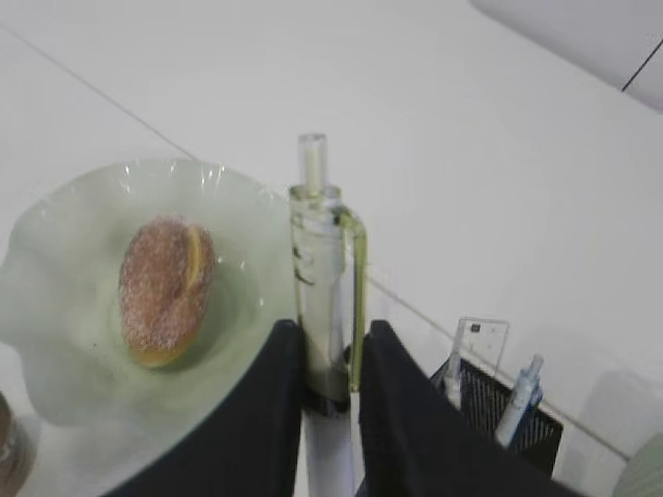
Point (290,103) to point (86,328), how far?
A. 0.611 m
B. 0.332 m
B. 0.332 m
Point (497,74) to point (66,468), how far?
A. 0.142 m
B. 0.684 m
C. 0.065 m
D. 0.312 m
B. 0.684 m
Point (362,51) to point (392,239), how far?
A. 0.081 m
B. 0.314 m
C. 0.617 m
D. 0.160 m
B. 0.314 m
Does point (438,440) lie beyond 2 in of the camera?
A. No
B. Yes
B. Yes
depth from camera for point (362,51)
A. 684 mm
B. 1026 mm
A. 684 mm
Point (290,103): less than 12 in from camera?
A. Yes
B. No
B. No
